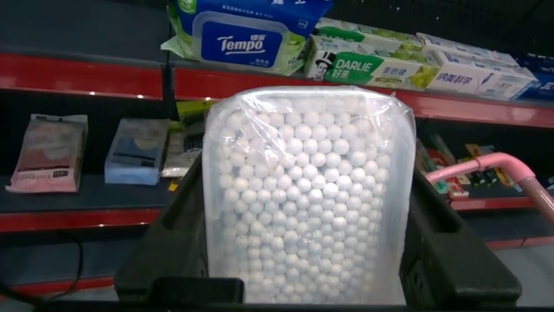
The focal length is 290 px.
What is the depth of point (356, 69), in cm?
42.9
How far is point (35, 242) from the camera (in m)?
0.906
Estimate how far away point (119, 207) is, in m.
0.678
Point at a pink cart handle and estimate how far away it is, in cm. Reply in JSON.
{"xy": [497, 159], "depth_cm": 52.5}
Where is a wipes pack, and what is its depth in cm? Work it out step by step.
Position in the image: (247, 35)
Edges: (178, 36), (307, 36)
Size in the image = 307 - 178 = 129 px
Actual size ≈ 16.1 cm
Depth = focal length * actual size / size in the image = 290 * 16.1 / 129 = 36.2 cm
